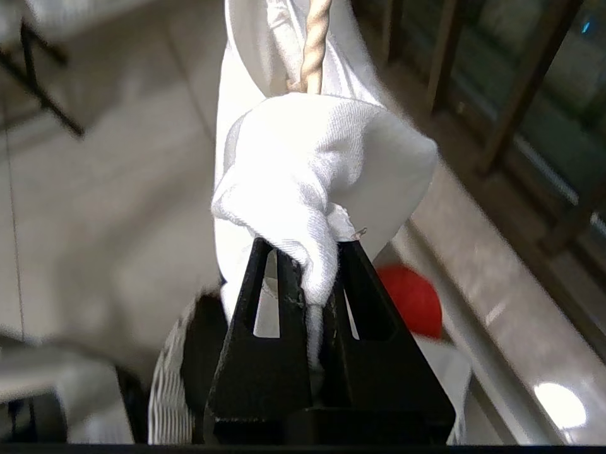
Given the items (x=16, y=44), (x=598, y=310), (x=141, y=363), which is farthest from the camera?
(x=16, y=44)

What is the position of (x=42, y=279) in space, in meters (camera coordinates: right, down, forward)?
(-0.676, 0.137, 1.000)

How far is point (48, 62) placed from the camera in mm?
1386

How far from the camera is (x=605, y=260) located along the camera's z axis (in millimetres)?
509

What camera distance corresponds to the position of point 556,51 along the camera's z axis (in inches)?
15.85

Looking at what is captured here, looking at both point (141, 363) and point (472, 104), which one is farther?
point (141, 363)

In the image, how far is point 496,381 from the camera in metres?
0.58

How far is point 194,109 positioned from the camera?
3.717 feet

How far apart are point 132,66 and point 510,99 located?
46.53 inches

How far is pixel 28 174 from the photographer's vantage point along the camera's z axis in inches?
45.88

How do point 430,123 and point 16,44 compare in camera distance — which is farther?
point 16,44

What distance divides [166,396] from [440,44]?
557mm

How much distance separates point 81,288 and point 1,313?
0.786 ft

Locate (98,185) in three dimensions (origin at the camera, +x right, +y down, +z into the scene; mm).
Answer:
(-571, -117, 1090)

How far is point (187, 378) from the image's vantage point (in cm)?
51.6

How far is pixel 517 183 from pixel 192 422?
0.53m

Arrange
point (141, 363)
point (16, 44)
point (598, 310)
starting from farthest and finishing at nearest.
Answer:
point (16, 44) > point (141, 363) > point (598, 310)

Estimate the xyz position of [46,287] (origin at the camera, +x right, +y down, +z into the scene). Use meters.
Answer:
(-0.656, 0.154, 0.986)

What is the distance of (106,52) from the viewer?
1338 millimetres

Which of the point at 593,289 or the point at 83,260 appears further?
the point at 83,260

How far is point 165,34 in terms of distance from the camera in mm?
1304

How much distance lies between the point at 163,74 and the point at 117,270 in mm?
635

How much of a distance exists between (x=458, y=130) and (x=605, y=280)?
0.856ft
